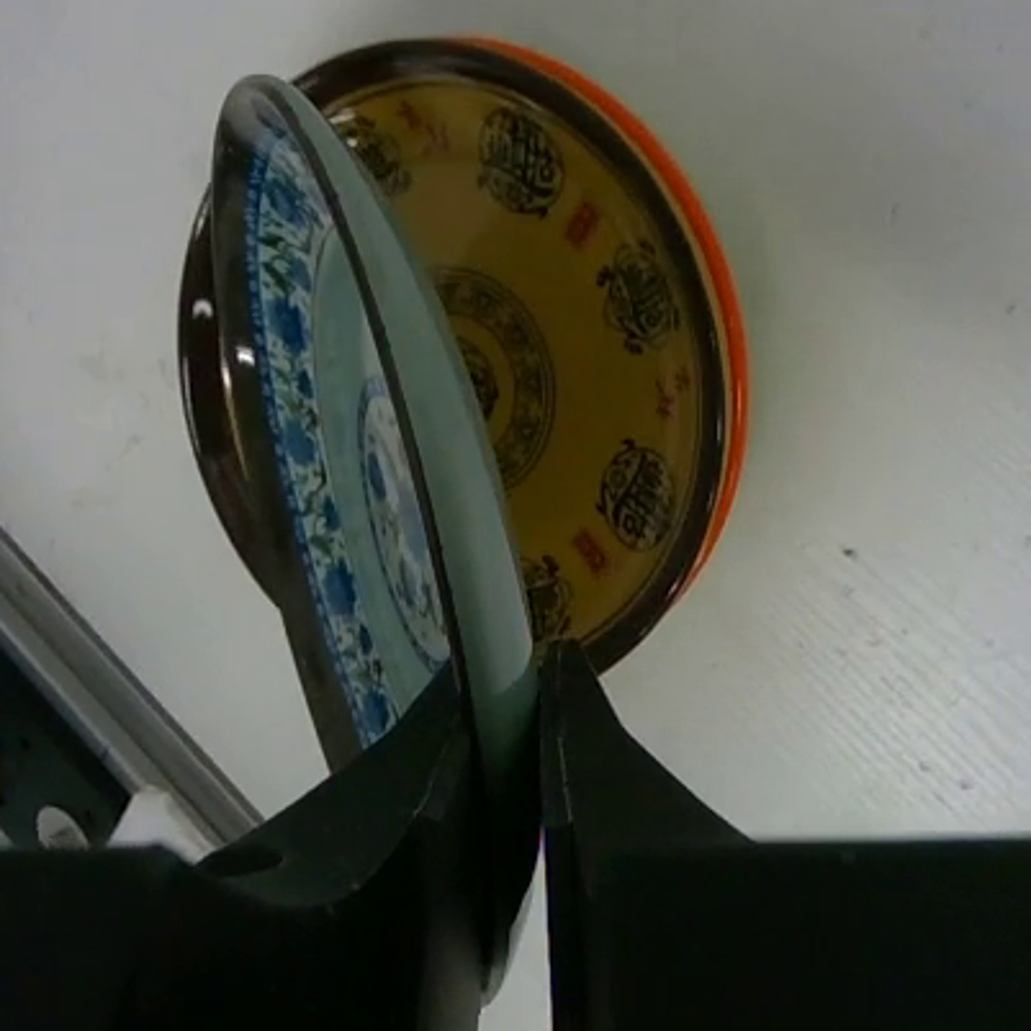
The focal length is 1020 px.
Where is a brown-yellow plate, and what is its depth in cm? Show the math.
Position in the image: (554, 343)
Endpoints: (454, 40), (690, 581)
Size in the image = sqrt((690 - 454)^2 + (581 - 40)^2) = 590 px
Physical size: about 12.1 cm
Distance from the camera = focal length * physical size / size in the image = 1020 * 12.1 / 590 = 20.9 cm
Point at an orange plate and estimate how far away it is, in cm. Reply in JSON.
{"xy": [728, 356], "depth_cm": 19.7}
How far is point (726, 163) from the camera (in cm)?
21.8
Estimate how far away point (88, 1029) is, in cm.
3.0
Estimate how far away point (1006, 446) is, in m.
0.208
